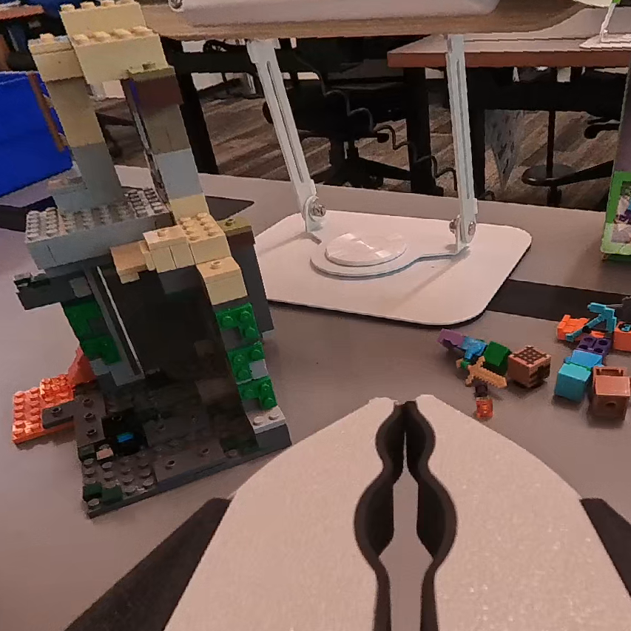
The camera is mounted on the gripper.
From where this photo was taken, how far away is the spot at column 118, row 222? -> 31.5 cm
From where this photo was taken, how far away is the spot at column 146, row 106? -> 27.7 cm
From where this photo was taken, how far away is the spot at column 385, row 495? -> 9.7 cm
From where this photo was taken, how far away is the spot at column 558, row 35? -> 168.1 cm
